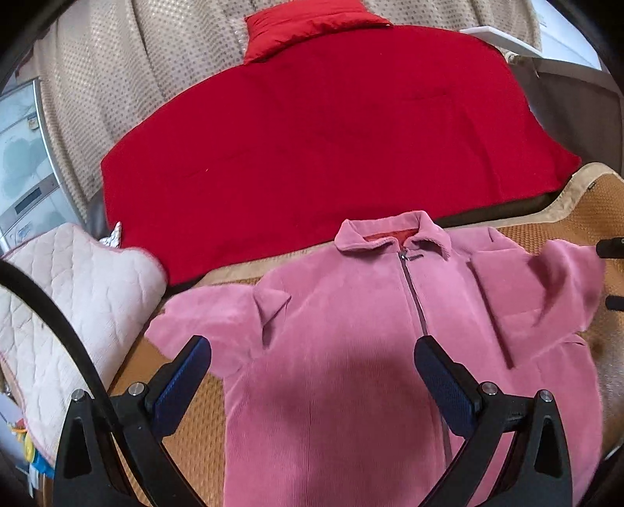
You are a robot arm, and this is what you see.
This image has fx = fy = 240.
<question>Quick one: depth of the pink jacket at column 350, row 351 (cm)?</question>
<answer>Its depth is about 24.4 cm.</answer>
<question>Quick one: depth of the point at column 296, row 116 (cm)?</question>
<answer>Its depth is about 49.7 cm.</answer>
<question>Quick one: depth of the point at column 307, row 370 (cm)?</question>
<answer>Its depth is about 24.5 cm.</answer>
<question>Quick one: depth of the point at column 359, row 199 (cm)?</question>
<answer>Its depth is about 48.6 cm.</answer>
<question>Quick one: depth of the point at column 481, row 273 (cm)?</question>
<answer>Its depth is about 25.2 cm.</answer>
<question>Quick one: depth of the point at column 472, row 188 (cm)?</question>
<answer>Its depth is about 42.6 cm.</answer>
